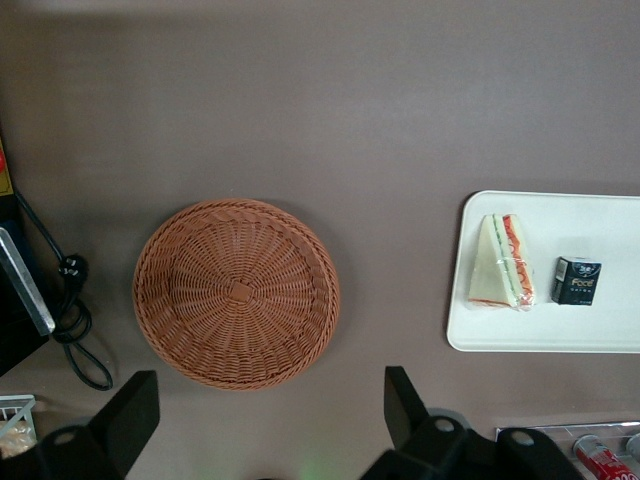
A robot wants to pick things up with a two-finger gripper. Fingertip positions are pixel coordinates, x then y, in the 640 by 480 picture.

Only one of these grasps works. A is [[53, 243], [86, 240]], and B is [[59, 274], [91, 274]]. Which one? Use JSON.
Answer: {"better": "B", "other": "misses"}

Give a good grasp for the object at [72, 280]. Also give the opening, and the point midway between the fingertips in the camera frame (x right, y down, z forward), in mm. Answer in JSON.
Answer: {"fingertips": [[54, 269], [94, 276]], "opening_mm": 58, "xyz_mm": [-368, 41, 572]}

